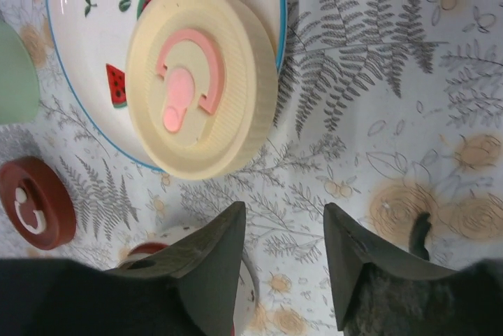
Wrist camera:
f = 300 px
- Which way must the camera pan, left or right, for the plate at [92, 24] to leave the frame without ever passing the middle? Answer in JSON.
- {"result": "right"}
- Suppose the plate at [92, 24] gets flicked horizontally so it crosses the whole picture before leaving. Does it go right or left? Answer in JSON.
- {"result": "right"}
